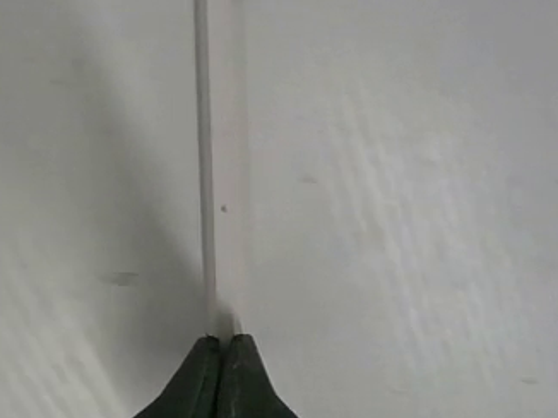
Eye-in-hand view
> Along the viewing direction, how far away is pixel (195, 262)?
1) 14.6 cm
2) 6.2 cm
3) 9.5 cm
1
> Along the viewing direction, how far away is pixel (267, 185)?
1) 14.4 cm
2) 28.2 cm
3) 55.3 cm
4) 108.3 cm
1
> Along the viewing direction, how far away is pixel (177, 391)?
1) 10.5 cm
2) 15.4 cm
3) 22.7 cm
1
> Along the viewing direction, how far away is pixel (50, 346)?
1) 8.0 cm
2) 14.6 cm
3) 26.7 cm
2
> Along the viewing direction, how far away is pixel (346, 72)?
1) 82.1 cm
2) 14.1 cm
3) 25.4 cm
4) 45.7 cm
2
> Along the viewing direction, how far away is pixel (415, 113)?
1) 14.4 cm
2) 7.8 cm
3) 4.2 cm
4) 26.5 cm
1
